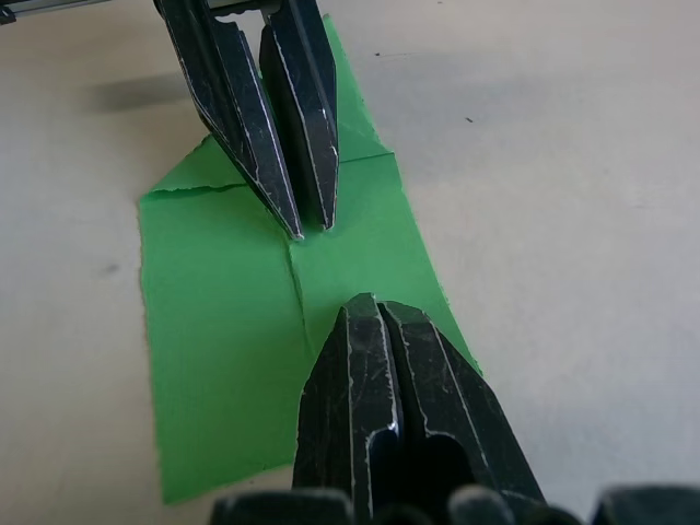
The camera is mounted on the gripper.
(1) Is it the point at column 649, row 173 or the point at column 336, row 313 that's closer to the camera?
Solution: The point at column 336, row 313.
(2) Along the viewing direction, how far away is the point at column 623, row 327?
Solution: 10.2 cm.
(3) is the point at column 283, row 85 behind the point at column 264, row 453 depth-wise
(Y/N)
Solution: Y.
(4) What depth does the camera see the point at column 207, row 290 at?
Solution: 10.4 cm.
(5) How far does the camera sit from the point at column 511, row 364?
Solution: 9.5 cm.
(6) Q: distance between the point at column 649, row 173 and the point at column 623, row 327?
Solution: 5.5 cm.
